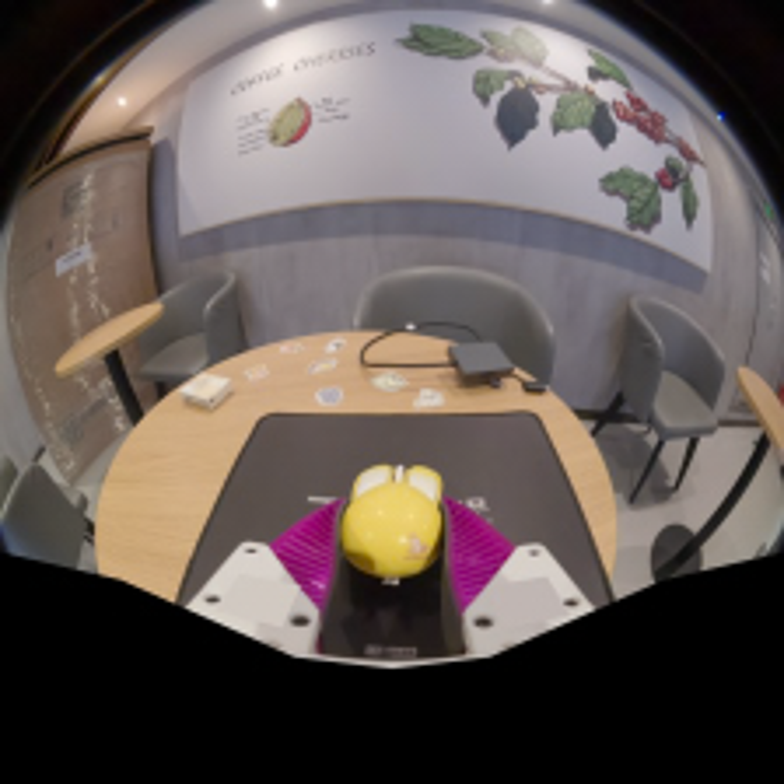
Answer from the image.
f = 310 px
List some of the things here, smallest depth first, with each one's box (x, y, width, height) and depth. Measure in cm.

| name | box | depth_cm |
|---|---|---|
| black mat | [178, 413, 434, 193] | 25.7 |
| small white box | [182, 374, 49, 36] | 33.8 |
| sticker | [413, 388, 31, 22] | 34.9 |
| sticker | [315, 388, 28, 18] | 35.3 |
| sticker | [371, 371, 39, 21] | 37.4 |
| sticker | [245, 364, 25, 18] | 40.5 |
| gray chair | [354, 266, 202, 116] | 102.5 |
| gray chair | [136, 273, 109, 119] | 153.6 |

